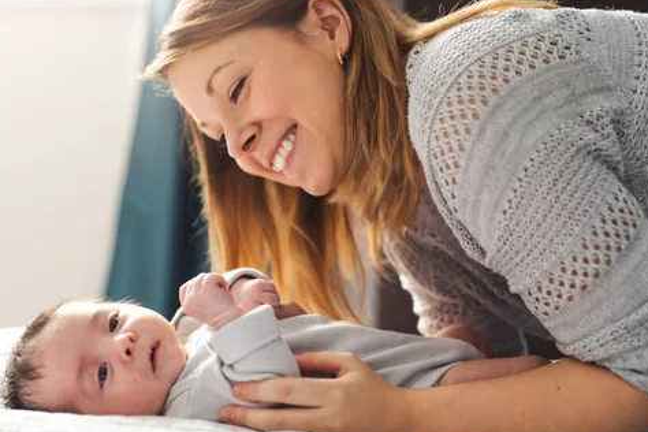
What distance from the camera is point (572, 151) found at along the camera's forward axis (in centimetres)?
97

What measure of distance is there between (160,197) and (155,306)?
282 mm

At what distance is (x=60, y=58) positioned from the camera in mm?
2466

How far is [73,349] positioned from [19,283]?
141 cm

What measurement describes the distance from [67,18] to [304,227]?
1242 mm

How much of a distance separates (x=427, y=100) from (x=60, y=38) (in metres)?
1.67

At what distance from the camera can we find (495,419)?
1.00 m

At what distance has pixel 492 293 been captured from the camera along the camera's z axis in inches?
57.9

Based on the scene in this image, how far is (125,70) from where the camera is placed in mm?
2478

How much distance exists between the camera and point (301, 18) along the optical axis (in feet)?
4.18

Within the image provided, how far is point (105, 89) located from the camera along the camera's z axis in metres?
2.49

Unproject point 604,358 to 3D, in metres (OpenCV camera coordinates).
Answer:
(0.30, 0.15, 0.97)

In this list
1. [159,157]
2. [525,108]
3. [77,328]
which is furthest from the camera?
[159,157]

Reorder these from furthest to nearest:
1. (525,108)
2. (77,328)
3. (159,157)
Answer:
(159,157) → (77,328) → (525,108)

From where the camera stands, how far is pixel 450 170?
103cm

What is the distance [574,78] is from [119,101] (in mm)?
1704

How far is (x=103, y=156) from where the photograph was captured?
2.49 metres

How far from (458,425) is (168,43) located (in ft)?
2.22

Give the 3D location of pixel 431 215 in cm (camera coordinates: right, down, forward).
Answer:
(17, 0, 139)

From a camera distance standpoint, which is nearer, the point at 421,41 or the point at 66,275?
the point at 421,41

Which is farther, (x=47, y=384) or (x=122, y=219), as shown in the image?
(x=122, y=219)

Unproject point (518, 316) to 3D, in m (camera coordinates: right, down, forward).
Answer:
(0.32, 0.16, 1.47)

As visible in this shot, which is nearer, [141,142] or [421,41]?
[421,41]
